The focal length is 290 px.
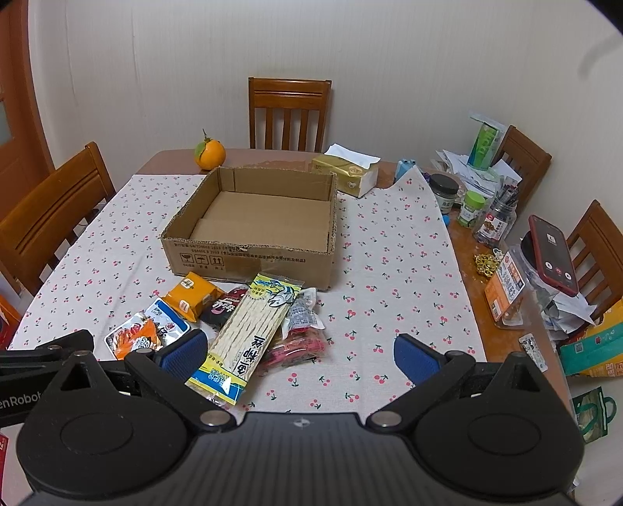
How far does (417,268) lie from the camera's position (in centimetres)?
48.5

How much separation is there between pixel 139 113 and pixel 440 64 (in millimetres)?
1603

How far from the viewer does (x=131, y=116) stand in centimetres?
128.0

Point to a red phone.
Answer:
(552, 260)

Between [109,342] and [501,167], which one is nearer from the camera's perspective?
[109,342]

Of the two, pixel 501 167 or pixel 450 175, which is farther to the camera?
pixel 501 167

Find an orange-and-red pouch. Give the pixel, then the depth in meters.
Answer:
[134,338], 0.346 meters

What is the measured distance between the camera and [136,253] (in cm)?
47.0

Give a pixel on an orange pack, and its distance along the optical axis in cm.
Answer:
(193, 297), 38.0 cm

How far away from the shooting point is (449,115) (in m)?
1.206

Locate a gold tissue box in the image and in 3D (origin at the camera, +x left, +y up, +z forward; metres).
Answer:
(346, 175), at (-0.095, 0.201, 0.609)

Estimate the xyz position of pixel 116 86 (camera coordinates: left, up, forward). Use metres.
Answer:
(1.048, 1.014, 1.136)

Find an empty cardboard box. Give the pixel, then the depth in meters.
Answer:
(249, 260), 0.403 meters

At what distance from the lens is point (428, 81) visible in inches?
43.32

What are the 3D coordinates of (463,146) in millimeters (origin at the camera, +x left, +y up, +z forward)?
(-879, 659, 1315)

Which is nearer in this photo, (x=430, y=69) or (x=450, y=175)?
(x=450, y=175)

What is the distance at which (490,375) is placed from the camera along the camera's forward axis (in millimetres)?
76

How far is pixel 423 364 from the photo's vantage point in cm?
10.4

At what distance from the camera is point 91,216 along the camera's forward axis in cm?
61.2

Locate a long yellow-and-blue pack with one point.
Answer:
(253, 331)

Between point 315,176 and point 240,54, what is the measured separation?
3.352ft

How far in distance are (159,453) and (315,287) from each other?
1.290 ft

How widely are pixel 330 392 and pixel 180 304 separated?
9.03 inches
